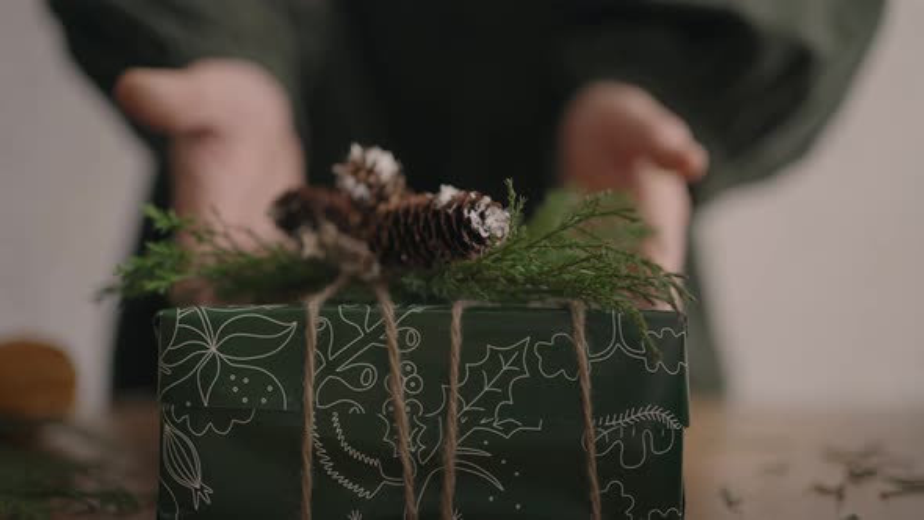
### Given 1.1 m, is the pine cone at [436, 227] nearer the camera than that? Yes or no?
yes

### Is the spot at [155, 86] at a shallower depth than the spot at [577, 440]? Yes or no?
no

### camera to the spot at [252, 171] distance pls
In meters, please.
0.677

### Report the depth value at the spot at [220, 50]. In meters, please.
0.697

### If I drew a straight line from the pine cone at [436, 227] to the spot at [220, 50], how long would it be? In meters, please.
0.275

